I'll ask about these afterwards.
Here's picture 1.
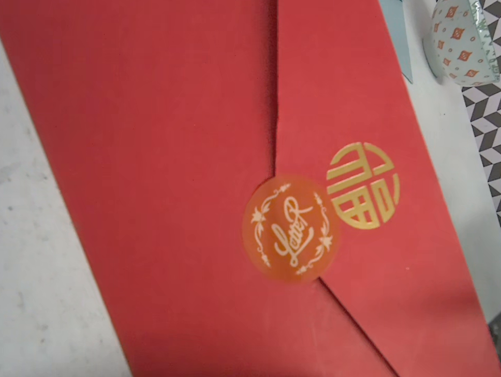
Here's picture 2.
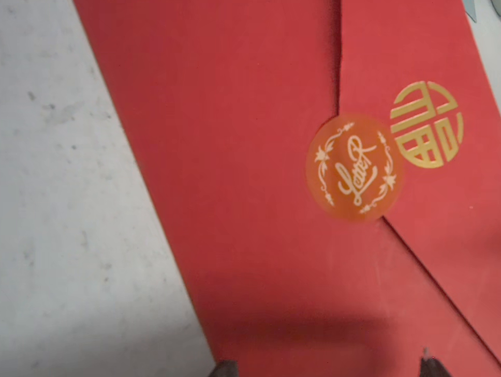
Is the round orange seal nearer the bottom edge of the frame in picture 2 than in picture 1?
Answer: no
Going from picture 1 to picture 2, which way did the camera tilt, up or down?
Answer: down
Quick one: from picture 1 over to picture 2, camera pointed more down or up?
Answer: down
